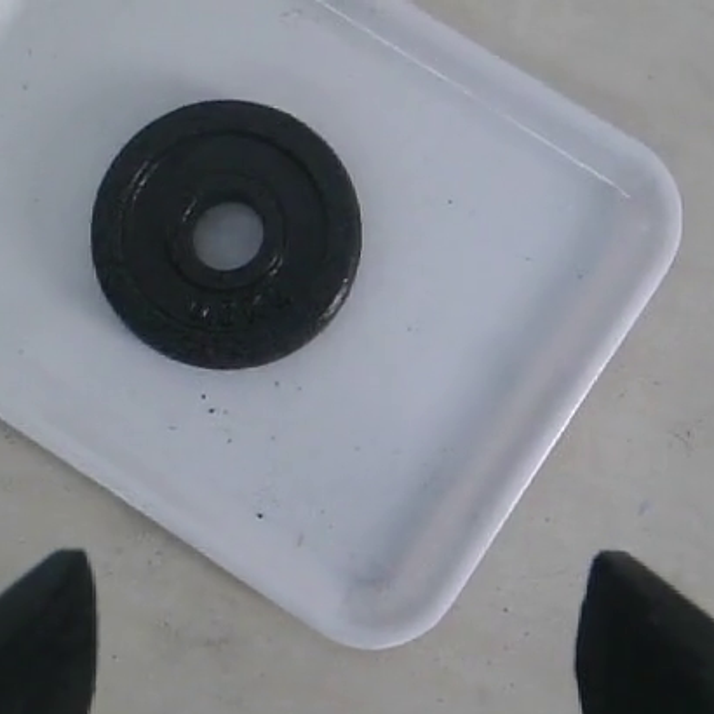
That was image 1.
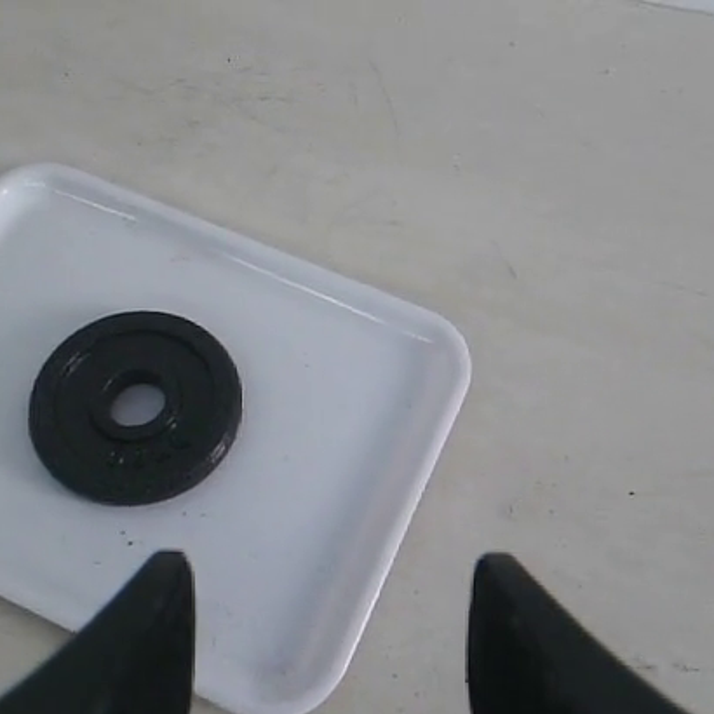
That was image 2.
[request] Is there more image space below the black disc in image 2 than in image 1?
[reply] no
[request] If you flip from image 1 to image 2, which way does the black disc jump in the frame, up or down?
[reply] down
